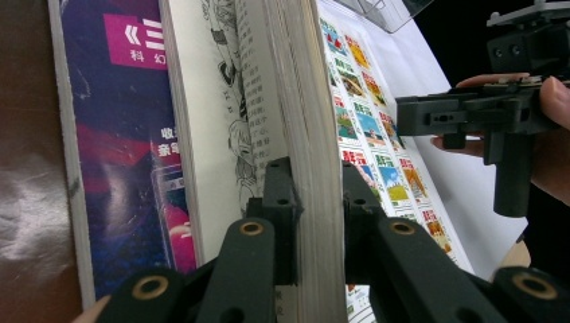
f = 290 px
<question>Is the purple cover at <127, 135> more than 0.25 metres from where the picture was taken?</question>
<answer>No</answer>
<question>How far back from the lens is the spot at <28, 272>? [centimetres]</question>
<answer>Approximately 8.5 centimetres</answer>
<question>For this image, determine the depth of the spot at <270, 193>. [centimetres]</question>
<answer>Approximately 8.1 centimetres</answer>
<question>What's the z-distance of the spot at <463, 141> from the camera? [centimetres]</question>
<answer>Approximately 25.4 centimetres</answer>
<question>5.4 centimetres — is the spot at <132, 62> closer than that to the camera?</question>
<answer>No</answer>
